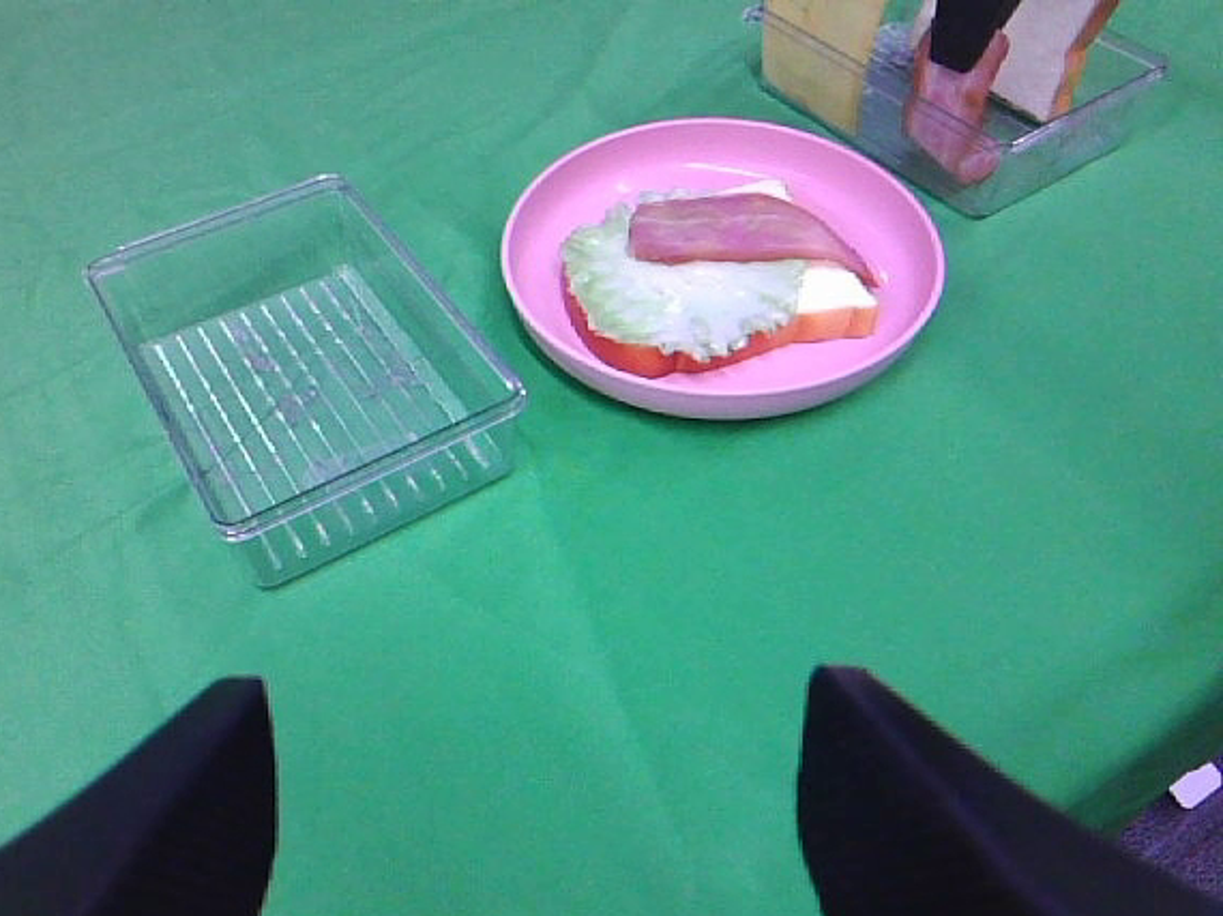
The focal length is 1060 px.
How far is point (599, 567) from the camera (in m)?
0.432
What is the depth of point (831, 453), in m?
0.465
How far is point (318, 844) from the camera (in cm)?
36.3
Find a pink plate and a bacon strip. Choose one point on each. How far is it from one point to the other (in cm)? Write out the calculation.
Pink plate: at (859, 198), depth ≈ 55.0 cm
Bacon strip: at (730, 226), depth ≈ 52.0 cm
Offset across the image ≈ 7.5 cm
Depth offset = 55.0 - 52.0 = 3.0 cm
Total distance = √(offset across the image² + depth offset²) = √(7.5² + 3.0²) = 8.1 cm
